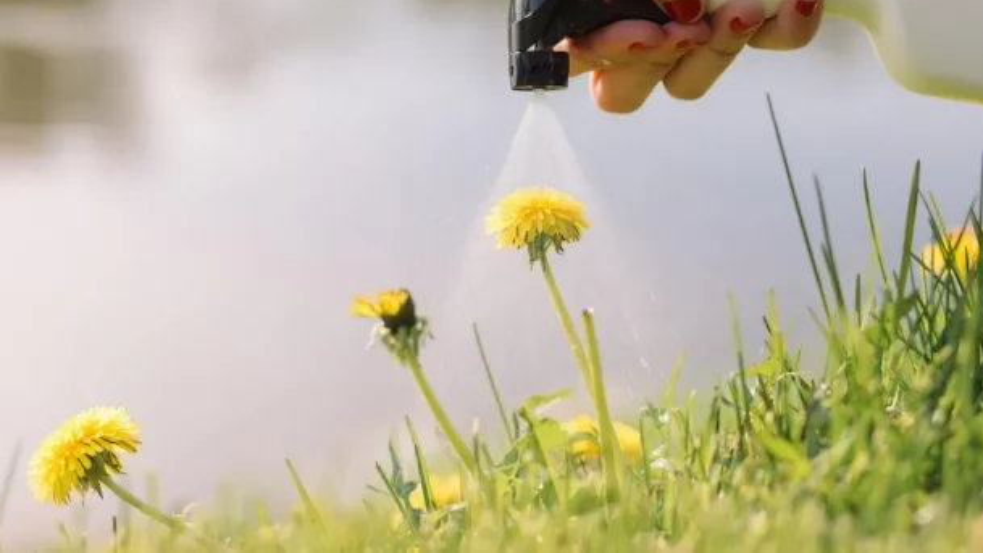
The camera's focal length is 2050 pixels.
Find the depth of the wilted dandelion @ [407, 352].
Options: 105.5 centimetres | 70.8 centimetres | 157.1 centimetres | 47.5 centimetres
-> 70.8 centimetres
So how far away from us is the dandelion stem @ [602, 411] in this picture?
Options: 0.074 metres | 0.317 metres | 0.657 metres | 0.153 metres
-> 0.657 metres
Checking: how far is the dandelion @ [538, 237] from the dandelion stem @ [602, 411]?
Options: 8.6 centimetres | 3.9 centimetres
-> 8.6 centimetres
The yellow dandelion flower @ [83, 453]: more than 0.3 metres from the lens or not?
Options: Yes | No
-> Yes
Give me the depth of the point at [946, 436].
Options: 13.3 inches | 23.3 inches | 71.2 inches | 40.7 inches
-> 23.3 inches
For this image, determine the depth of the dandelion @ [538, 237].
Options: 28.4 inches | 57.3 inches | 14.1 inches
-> 28.4 inches
